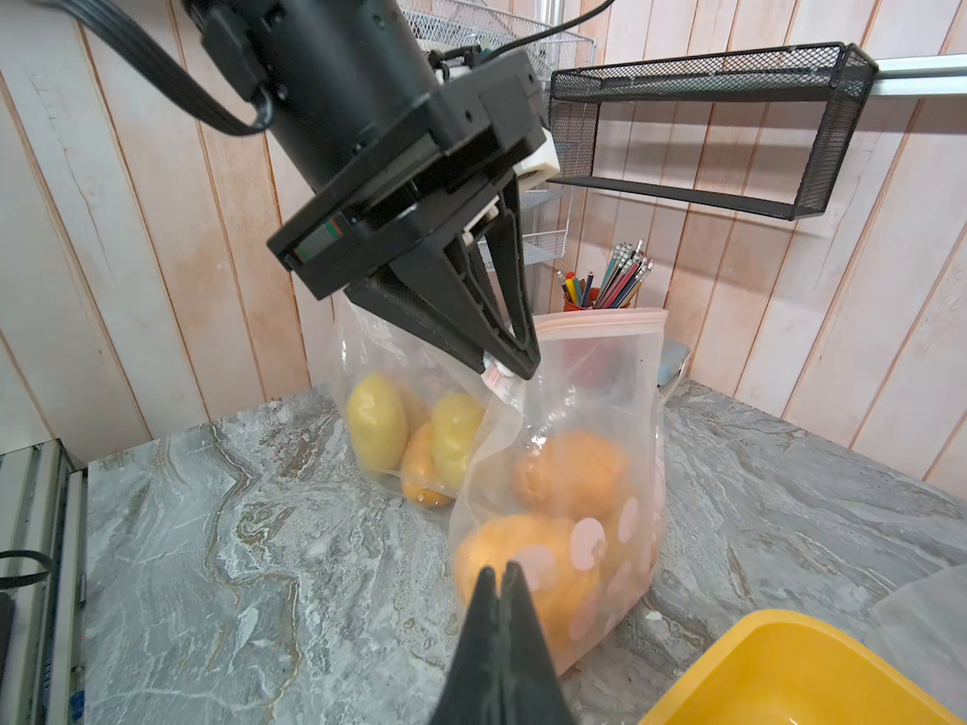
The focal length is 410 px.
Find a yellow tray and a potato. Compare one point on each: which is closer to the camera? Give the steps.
Yellow tray: pixel (786, 670), depth ≈ 25.5 cm
Potato: pixel (375, 414), depth ≈ 37.4 cm
Comparison: 25.5 < 37.4
Answer: yellow tray
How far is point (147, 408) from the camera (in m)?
0.516
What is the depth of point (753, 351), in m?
0.586
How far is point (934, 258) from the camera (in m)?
0.434
